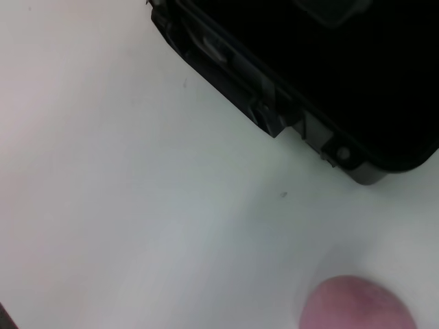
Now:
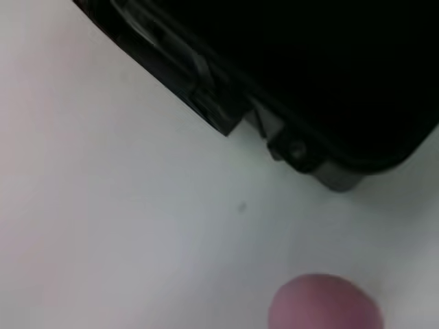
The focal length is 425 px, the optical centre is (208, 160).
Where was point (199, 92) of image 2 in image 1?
[260, 104]
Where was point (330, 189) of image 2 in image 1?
[357, 182]
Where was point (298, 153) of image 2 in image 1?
[344, 156]
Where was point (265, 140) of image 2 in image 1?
[306, 141]
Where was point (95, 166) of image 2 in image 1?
[162, 158]
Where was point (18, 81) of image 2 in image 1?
[95, 85]
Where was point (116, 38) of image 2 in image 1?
[183, 54]
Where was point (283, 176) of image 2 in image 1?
[318, 171]
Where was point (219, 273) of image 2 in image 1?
[264, 247]
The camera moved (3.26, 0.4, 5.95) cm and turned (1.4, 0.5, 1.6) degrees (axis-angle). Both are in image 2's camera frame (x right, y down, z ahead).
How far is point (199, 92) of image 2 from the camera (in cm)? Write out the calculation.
In image 1: (260, 104)
Lens distortion: small
Without the rotation = (260, 104) rotated by (-1.4, -0.5, -1.6) degrees = (255, 113)
Shift in x = 255 - 199 = 56 px
Pixels from centre = 255 - 208 = 47 px
Depth = (focal length × move right - pixels from centre × move ahead) / shift = (425 × 3.26 - 47 × 5.95) / 56 = (1385.5 - 279.65) / 56 = 1105.85 / 56 = 19.7 cm
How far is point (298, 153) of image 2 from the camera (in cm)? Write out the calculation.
In image 1: (344, 156)
Lens distortion: small
Without the rotation = (344, 156) rotated by (-1.4, -0.5, -1.6) degrees = (340, 163)
Shift in x = 340 - 298 = 42 px
Pixels from centre = 340 - 208 = 132 px
Depth = (focal length × move right - pixels from centre × move ahead) / shift = (425 × 3.26 - 132 × 5.95) / 42 = (1385.5 - 785.4) / 42 = 600.1 / 42 = 14.3 cm
